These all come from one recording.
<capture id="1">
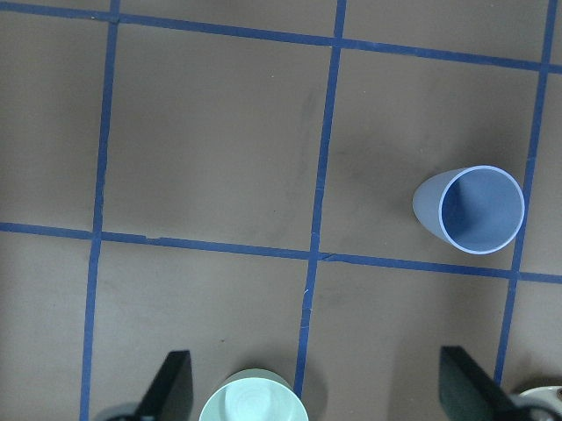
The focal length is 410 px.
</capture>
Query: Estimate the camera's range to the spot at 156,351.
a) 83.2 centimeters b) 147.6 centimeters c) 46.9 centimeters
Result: c)
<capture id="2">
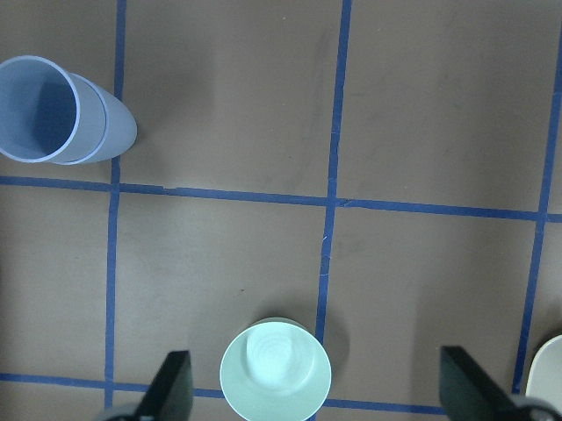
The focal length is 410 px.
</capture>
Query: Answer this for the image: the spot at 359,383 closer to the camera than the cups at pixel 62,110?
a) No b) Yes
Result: a)
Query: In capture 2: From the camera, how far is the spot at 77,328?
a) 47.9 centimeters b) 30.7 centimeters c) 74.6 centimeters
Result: a)
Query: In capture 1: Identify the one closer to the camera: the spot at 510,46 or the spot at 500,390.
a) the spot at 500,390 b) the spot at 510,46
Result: a)
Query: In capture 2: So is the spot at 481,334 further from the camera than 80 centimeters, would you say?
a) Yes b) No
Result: b)
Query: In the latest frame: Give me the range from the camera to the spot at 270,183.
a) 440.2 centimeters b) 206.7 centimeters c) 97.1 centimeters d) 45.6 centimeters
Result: d)
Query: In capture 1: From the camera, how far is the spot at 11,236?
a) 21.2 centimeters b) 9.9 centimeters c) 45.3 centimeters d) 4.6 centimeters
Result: c)
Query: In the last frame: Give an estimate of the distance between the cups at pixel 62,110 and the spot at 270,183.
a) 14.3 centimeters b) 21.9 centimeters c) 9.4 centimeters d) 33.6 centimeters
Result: b)
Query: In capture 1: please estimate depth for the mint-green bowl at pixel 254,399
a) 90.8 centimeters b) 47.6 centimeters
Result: b)
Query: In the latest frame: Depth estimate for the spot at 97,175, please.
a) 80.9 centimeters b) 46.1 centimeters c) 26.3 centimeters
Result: b)
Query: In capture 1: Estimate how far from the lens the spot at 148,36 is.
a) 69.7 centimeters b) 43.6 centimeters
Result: b)
